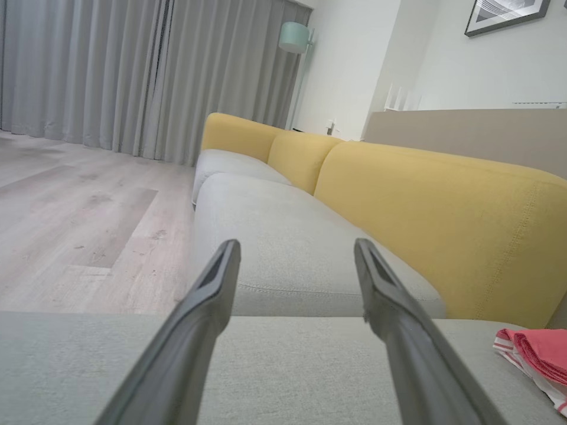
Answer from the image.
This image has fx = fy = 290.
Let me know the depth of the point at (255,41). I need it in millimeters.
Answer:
3268mm
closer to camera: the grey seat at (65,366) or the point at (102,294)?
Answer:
The grey seat at (65,366)
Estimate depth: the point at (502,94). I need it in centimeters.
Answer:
125.6cm
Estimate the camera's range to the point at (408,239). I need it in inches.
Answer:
34.1in
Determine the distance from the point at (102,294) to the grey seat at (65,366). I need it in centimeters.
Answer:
77.3cm
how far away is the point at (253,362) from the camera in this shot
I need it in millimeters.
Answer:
273mm
